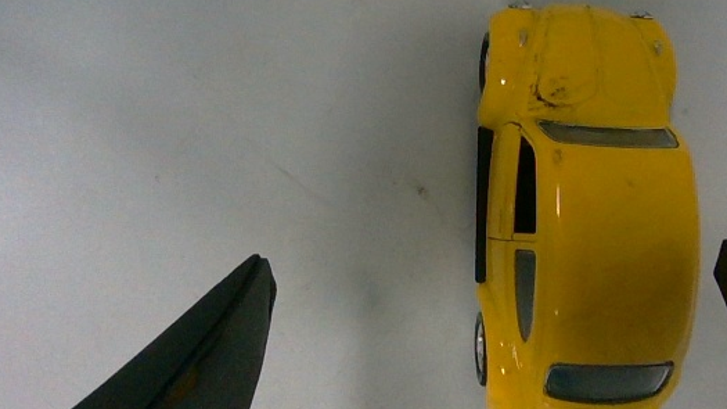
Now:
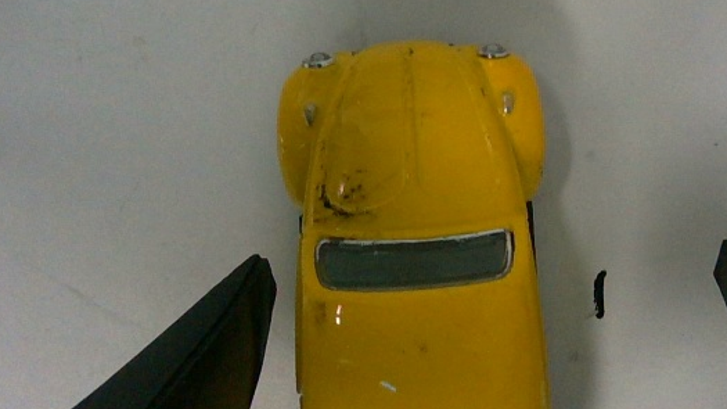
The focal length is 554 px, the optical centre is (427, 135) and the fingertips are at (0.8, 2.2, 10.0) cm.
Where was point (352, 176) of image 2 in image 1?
[557, 81]
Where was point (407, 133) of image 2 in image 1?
[596, 56]
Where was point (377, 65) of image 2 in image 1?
[568, 11]
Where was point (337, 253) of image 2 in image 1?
[552, 127]
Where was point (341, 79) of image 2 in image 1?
[543, 17]
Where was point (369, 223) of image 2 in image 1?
[570, 113]
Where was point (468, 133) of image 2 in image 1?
[637, 62]
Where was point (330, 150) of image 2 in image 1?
[541, 61]
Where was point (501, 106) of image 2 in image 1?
[654, 50]
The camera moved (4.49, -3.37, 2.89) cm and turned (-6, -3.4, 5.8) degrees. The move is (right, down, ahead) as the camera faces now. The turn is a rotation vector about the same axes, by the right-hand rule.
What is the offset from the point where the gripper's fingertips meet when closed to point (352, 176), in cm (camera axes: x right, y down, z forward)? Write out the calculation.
Same point in image 1: (557, 81)
Lens distortion: small
Without the rotation = (557, 81) rotated by (6, 3.4, -5.8) degrees = (585, 5)
Disparity in x = 585 − 352 = 233 px
Pixels from centre = 585 − 427 = 158 px
Depth = (focal length × move right − pixels from centre × move ahead) ÷ disparity = (554 × 4.49 − 158 × 2.89) ÷ 233 = (2487.46 − 456.62) ÷ 233 = 2030.84 ÷ 233 = 8.7 cm
Right of the camera = (x − centre x) × depth ÷ focal length = (352 − 427) × 8.7 ÷ 554 = -1.2 cm
Down from the camera = (y − centre y) × depth ÷ focal length = (176 − 135) × 8.7 ÷ 554 = 0.6 cm
From the fingertips = (right, down, depth) − fingertips = (-1.2, 0.6, 8.7) − (0.8, 2.2, 10.0) = (-2.0, -1.6, -1.3) cm
Would the fingertips close on that exact spot? no
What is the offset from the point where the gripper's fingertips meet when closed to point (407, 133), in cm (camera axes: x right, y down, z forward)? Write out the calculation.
Same point in image 1: (596, 56)
Lens distortion: small
Without the rotation = (596, 56) rotated by (6, 3.4, -5.8) degrees = (625, -26)
Disparity in x = 625 − 407 = 218 px
Pixels from centre = 625 − 427 = 198 px
Depth = (focal length × move right − pixels from centre × move ahead) ÷ disparity = (554 × 4.49 − 198 × 2.89) ÷ 218 = (2487.46 − 572.22) ÷ 218 = 1915.24 ÷ 218 = 8.8 cm
Right of the camera = (x − centre x) × depth ÷ focal length = (407 − 427) × 8.8 ÷ 554 = -0.3 cm
Down from the camera = (y − centre y) × depth ÷ focal length = (133 − 135) × 8.8 ÷ 554 = 0.0 cm
From the fingertips = (right, down, depth) − fingertips = (-0.3, 0.0, 8.8) − (0.8, 2.2, 10.0) = (-1.1, -2.2, -1.2) cm
Would the fingertips close on that exact spot? no
